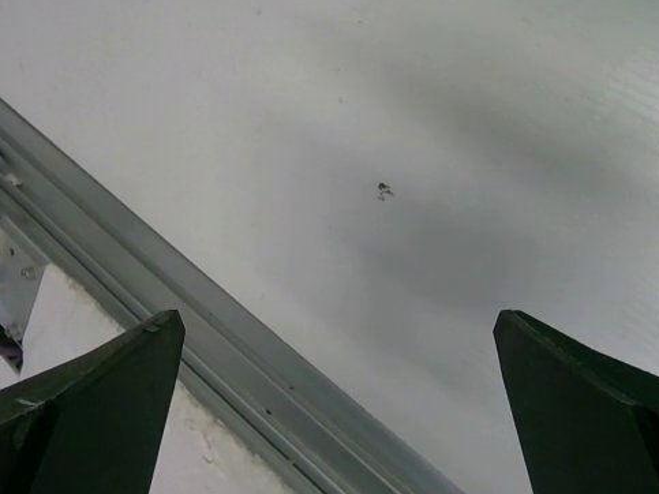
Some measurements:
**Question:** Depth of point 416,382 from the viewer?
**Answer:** 29.0cm

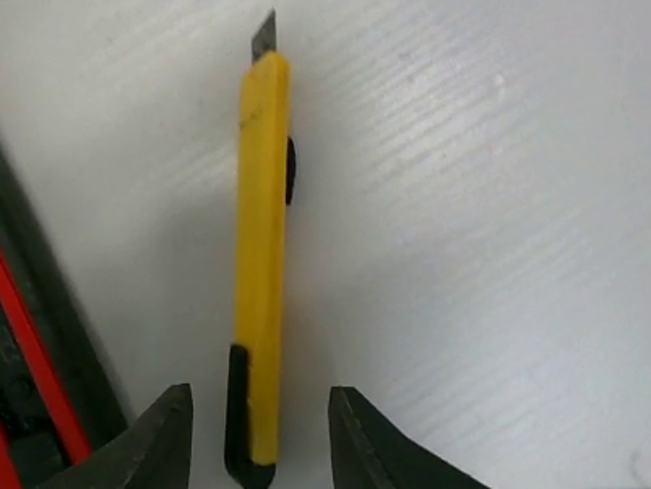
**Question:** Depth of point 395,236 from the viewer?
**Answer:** 15.2cm

